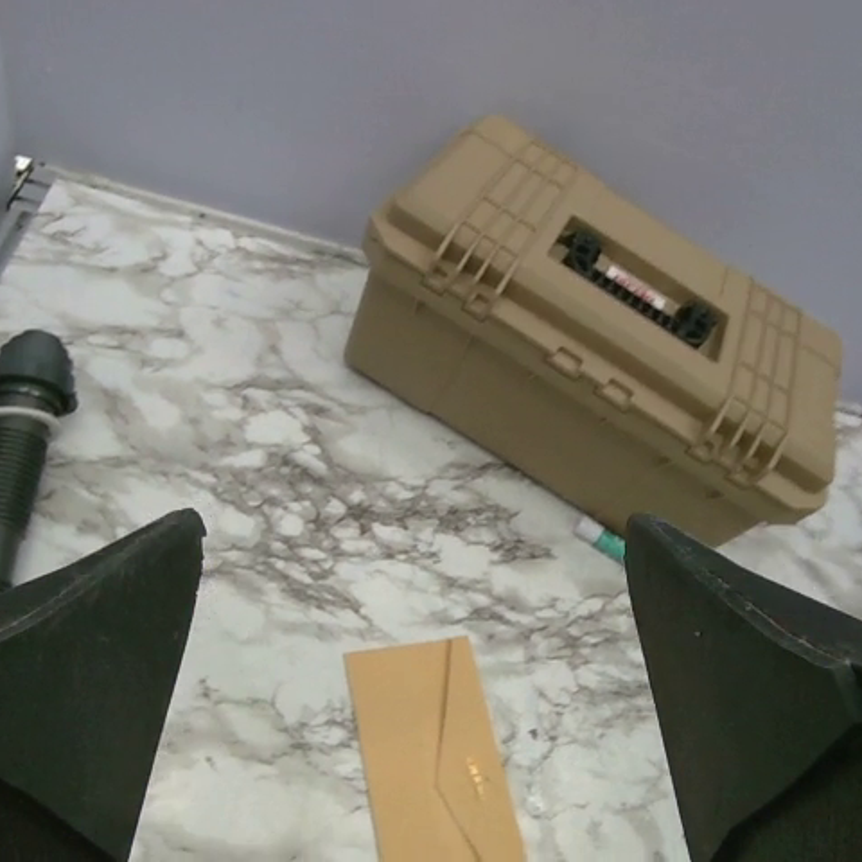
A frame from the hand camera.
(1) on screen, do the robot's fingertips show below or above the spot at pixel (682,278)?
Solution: Below.
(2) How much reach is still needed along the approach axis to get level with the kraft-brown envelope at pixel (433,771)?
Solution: About 6.7 centimeters.
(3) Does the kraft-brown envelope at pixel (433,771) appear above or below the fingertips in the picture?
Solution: Below.
